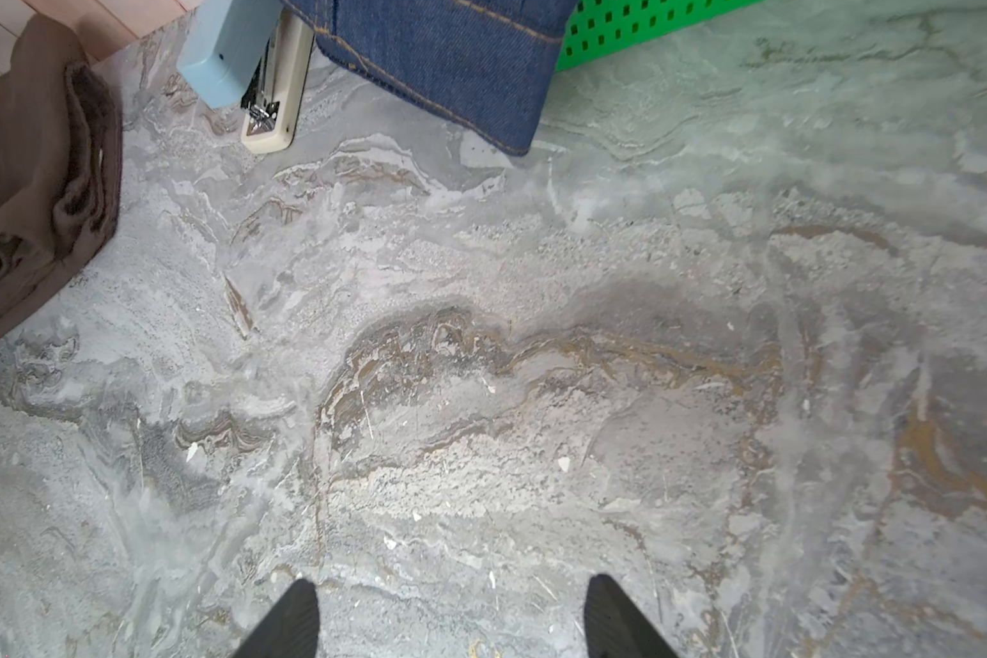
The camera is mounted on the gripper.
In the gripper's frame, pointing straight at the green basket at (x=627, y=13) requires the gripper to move up.
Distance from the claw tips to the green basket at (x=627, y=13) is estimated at 22.6cm.
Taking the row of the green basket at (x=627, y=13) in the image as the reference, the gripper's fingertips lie below it.
